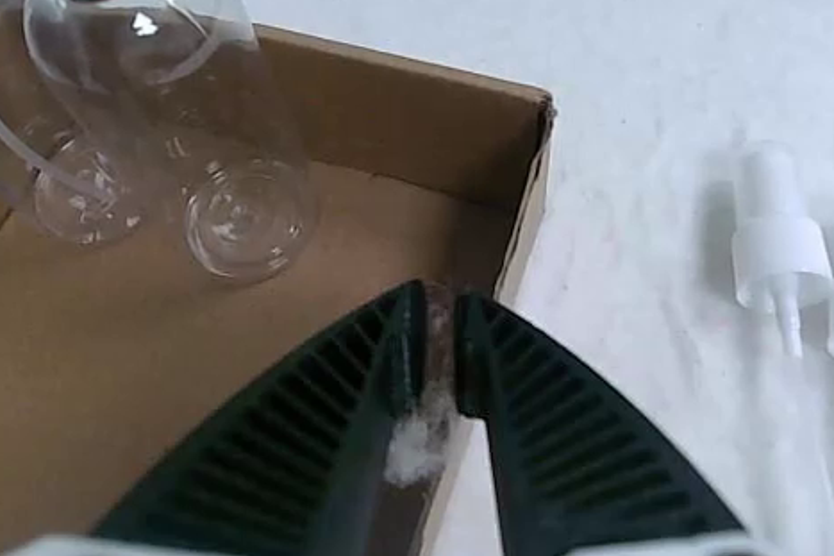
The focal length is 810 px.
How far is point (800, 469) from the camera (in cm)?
19.3
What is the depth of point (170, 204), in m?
0.237
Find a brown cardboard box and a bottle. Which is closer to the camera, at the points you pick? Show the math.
Brown cardboard box: at (54, 365), depth ≈ 22.0 cm
Bottle: at (141, 34), depth ≈ 15.3 cm
Depths: 15.3 < 22.0
Closer: bottle
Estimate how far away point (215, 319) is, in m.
0.223
